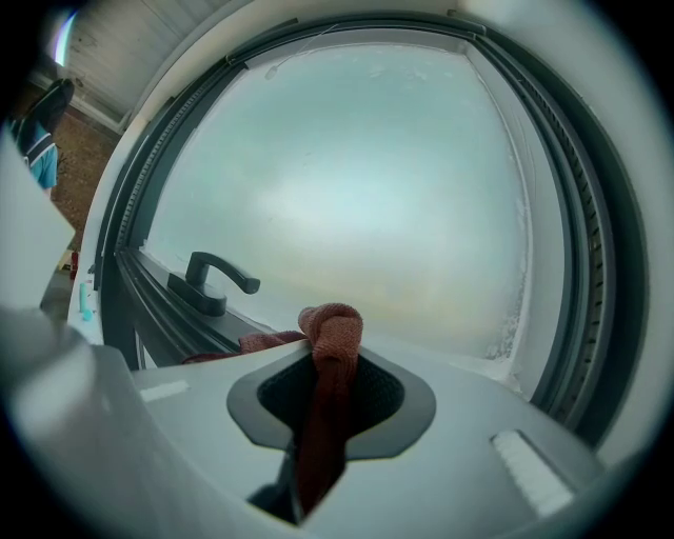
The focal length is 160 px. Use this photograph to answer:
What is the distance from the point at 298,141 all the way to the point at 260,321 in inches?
9.39

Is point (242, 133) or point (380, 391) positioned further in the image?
point (242, 133)

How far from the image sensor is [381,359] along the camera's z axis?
0.076 meters

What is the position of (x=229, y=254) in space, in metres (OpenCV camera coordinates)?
(-0.141, -0.014, 0.184)

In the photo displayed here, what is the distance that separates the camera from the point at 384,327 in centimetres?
13.6

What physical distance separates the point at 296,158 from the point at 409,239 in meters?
0.172

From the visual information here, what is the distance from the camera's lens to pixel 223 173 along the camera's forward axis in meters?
0.216

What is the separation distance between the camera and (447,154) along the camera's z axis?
143 millimetres

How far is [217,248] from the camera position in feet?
0.625

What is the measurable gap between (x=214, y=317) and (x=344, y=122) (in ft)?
0.952

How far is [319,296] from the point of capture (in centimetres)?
15.2

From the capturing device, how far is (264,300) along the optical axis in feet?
0.536

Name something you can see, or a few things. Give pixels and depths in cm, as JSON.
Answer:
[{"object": "cloth", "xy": [331, 335], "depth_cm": 8.5}]

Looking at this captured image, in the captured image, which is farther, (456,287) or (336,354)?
(456,287)

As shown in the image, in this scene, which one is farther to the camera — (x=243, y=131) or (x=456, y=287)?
(x=243, y=131)

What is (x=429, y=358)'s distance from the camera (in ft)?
0.407

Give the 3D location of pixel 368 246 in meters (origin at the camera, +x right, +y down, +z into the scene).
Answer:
(0.029, -0.017, 0.149)

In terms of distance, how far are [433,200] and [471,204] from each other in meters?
0.044
